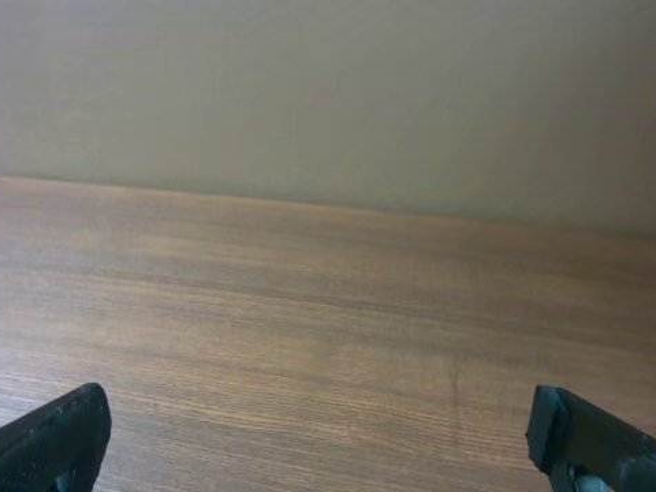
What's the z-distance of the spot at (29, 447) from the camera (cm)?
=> It's 6.9 centimetres away.
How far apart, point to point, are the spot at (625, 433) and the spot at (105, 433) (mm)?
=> 98 millimetres or so.
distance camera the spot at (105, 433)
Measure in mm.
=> 93 millimetres or so.
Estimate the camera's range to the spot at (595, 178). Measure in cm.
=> Depth: 58.8 centimetres.
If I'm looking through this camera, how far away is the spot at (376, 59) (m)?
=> Around 0.552 metres.
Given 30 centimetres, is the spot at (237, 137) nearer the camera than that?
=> Nope.
